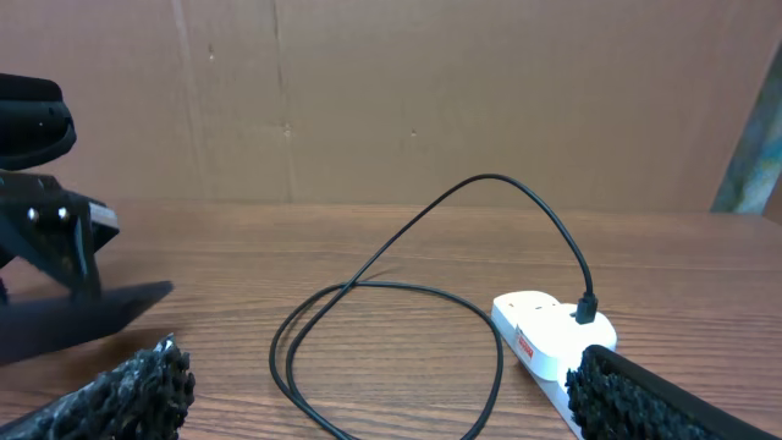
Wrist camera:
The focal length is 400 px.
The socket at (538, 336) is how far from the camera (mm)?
293

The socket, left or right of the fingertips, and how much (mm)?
right: 111

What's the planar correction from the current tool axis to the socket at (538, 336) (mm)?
right: 111 / down: 131

